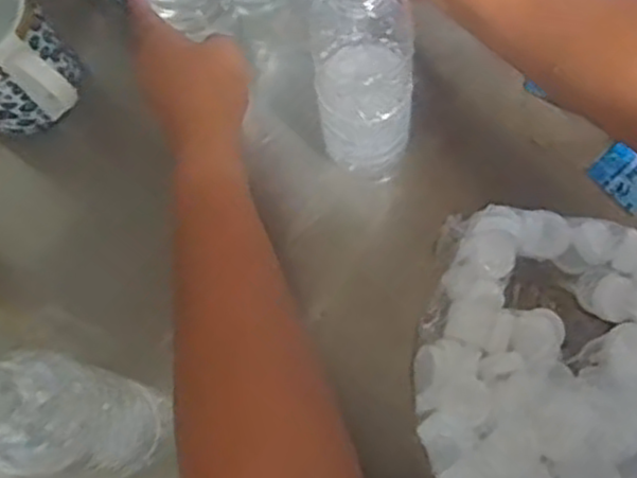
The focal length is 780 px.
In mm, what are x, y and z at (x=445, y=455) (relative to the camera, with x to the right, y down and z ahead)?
(81, 137, 492)

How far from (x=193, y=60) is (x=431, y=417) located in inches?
10.39

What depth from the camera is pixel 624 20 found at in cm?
40.0

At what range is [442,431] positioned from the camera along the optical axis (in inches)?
19.38

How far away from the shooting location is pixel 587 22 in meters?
0.41

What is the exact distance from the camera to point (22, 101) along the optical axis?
21.87 inches

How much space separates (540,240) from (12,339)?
1.302ft

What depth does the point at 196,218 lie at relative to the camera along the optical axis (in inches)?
16.52

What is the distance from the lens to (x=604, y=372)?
478 millimetres

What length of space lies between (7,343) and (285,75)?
29.0cm

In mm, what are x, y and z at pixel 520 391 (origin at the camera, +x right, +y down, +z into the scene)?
(130, 98, 496)

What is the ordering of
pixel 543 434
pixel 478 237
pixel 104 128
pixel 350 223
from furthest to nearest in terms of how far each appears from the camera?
pixel 104 128 > pixel 350 223 > pixel 478 237 > pixel 543 434

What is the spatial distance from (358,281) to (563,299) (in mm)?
144

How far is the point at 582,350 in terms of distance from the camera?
1.656 ft

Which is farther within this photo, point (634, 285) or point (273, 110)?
point (273, 110)

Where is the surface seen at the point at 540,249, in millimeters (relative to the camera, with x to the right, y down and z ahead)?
(151, 7, 523)

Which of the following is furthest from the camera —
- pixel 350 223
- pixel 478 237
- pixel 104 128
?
pixel 104 128

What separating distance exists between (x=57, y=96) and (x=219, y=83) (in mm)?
128

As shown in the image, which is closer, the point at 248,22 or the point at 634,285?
the point at 634,285

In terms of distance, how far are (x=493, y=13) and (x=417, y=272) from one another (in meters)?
0.19

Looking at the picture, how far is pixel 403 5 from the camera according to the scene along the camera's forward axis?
1.353 ft

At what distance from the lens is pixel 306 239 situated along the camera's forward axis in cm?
57.7

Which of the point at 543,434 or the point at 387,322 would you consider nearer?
the point at 543,434
